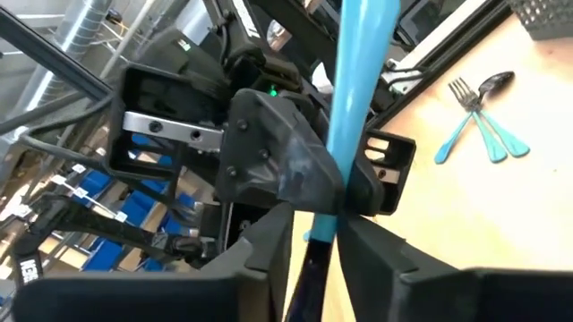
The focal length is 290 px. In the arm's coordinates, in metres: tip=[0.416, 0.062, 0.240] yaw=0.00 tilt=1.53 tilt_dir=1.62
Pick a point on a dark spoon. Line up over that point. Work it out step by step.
Dark spoon: at (494, 84)
Spot straight below the gripper: (316, 211)
Error right in the image ≈ 0.176 m
Error up in the image ≈ 0.321 m
Image right, in the arm's axes = (cos(yaw), sin(yaw)) = (cos(0.00), sin(0.00)) = (1.000, 0.000)
Image up, in the arm's axes = (-sin(yaw), cos(yaw)) = (0.000, 1.000)
Move = error right × image right + error up × image up = 0.176 × (1.000, 0.000) + 0.321 × (0.000, 1.000) = (0.176, 0.321) m
New position = tip + move = (0.416, 0.062) + (0.176, 0.321) = (0.592, 0.383) m
Distance to move = √(0.176² + 0.321²) = 0.366 m
Lined up before the move (within 0.02 m)? 0.366 ≥ 0.02, so no
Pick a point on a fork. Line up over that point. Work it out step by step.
Fork: at (466, 97)
Spot straight below the gripper: (316, 211)
Error right in the image ≈ 0.144 m
Error up in the image ≈ 0.336 m
Image right, in the arm's axes = (cos(yaw), sin(yaw)) = (cos(0.00), sin(0.00)) = (1.000, 0.000)
Image up, in the arm's axes = (-sin(yaw), cos(yaw)) = (0.000, 1.000)
Move = error right × image right + error up × image up = 0.144 × (1.000, 0.000) + 0.336 × (0.000, 1.000) = (0.144, 0.336) m
New position = tip + move = (0.416, 0.062) + (0.144, 0.336) = (0.560, 0.398) m
Distance to move = √(0.144² + 0.336²) = 0.366 m
Lined up before the move (within 0.02 m)? 0.366 ≥ 0.02, so no
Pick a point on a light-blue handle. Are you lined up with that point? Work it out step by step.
Light-blue handle: at (517, 148)
Spot straight below the gripper: (316, 211)
Error right in the image ≈ 0.117 m
Error up in the image ≈ 0.211 m
Image right, in the arm's axes = (cos(yaw), sin(yaw)) = (cos(0.00), sin(0.00)) = (1.000, 0.000)
Image up, in the arm's axes = (-sin(yaw), cos(yaw)) = (0.000, 1.000)
Move = error right × image right + error up × image up = 0.117 × (1.000, 0.000) + 0.211 × (0.000, 1.000) = (0.117, 0.211) m
New position = tip + move = (0.416, 0.062) + (0.117, 0.211) = (0.533, 0.273) m
Distance to move = √(0.117² + 0.211²) = 0.241 m
Lined up (within 0.02 m)? 0.241 ≥ 0.02, so no
